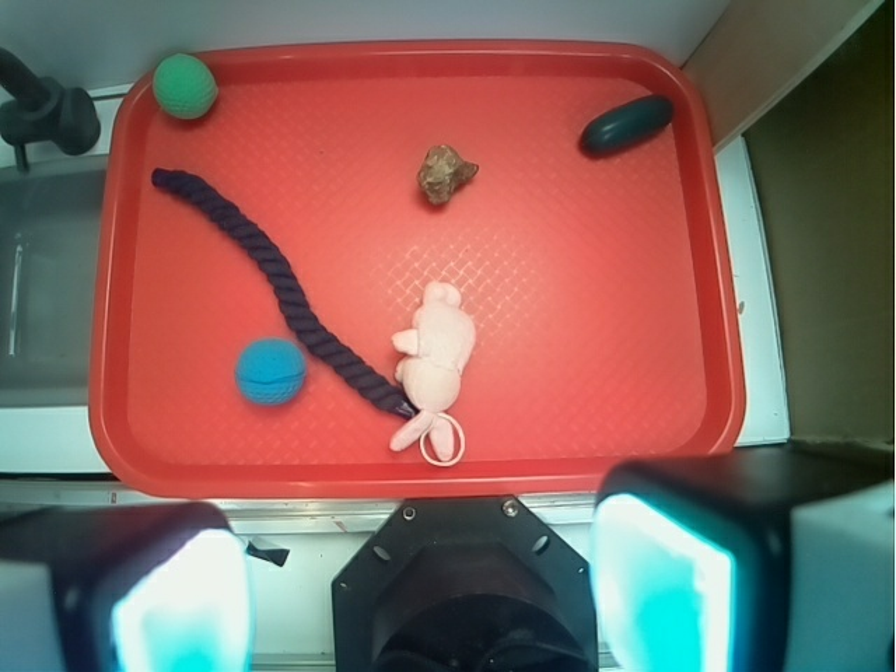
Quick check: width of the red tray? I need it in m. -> 0.409
